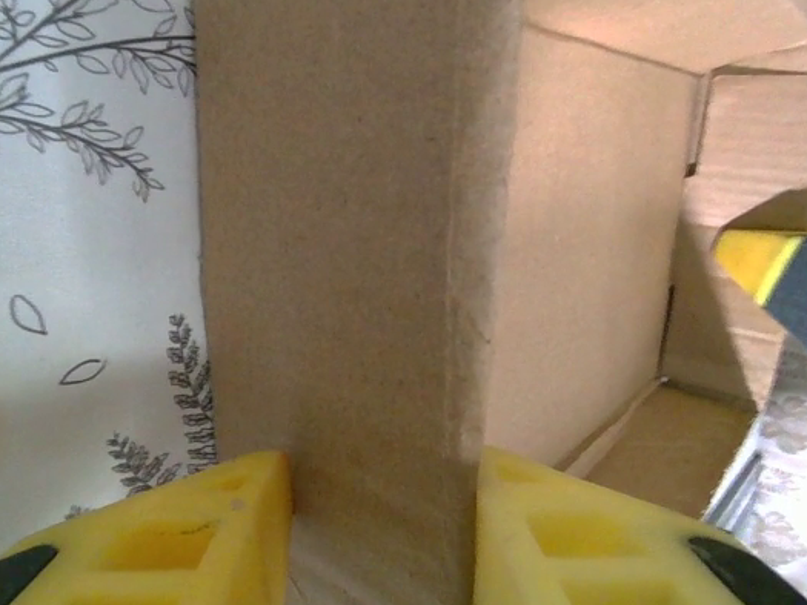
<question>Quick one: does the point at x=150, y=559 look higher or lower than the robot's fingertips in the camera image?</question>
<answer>lower</answer>
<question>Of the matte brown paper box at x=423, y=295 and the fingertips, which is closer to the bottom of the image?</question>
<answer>the fingertips</answer>
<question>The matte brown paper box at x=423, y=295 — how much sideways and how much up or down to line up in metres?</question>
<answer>right by 0.006 m; up by 0.036 m</answer>
